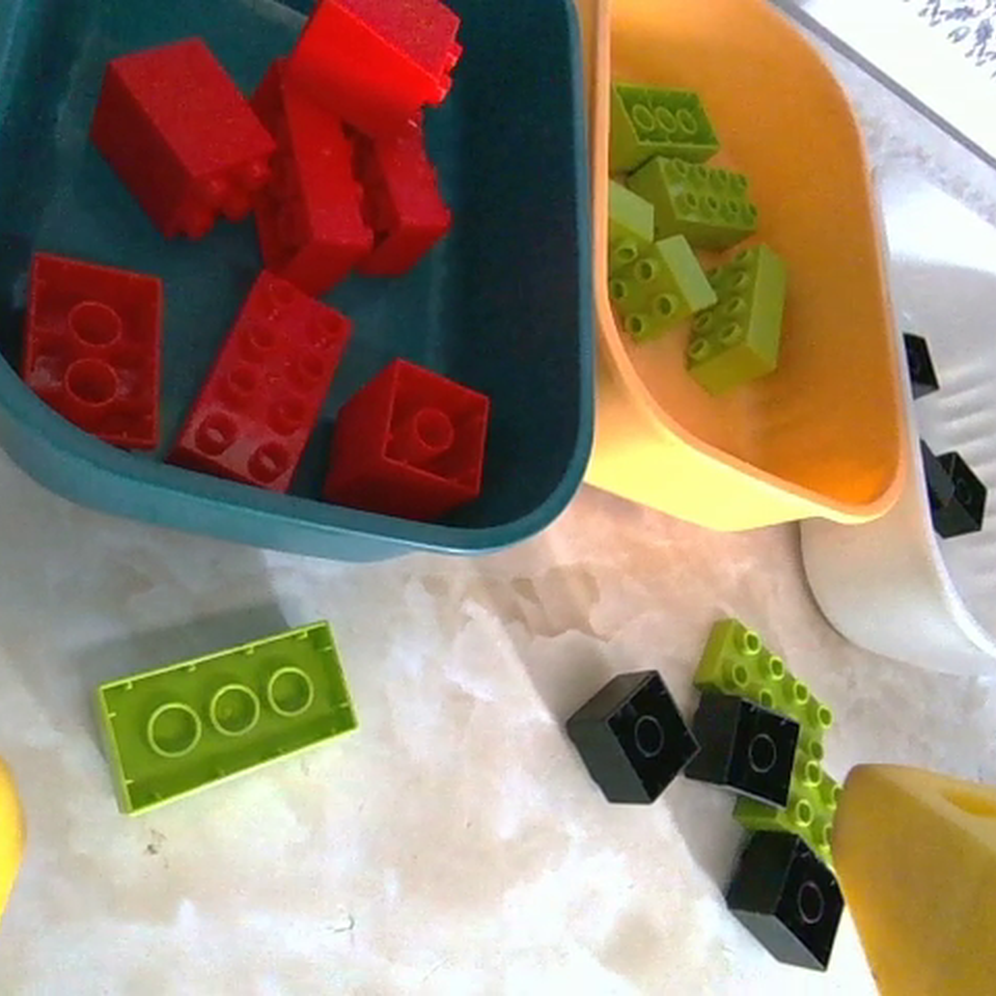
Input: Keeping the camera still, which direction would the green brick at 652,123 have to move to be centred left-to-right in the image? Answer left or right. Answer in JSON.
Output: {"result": "left"}
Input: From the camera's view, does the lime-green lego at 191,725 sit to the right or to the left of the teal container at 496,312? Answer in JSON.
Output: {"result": "left"}
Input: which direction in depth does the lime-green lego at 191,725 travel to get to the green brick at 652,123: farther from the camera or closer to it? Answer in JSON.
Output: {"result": "farther"}
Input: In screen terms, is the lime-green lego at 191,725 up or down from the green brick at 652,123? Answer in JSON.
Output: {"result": "down"}
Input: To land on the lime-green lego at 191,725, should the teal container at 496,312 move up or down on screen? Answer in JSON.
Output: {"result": "down"}
